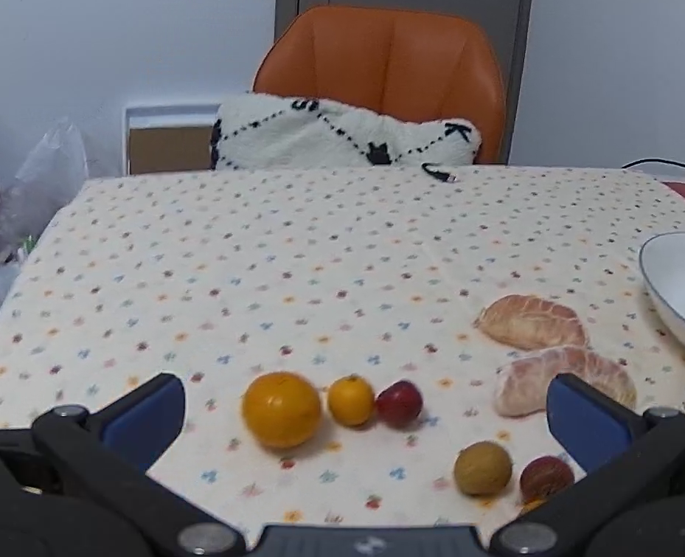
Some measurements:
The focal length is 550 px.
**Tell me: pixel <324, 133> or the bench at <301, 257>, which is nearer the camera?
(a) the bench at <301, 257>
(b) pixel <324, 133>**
a

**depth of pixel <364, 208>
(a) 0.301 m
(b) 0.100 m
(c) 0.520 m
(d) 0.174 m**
c

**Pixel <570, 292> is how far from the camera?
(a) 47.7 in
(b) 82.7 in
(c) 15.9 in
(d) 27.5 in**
c

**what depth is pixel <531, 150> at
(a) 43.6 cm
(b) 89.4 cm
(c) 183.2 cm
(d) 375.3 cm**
c

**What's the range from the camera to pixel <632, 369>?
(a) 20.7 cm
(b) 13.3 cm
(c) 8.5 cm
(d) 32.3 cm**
d

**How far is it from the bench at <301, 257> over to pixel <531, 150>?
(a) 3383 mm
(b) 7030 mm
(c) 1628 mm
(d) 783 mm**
c

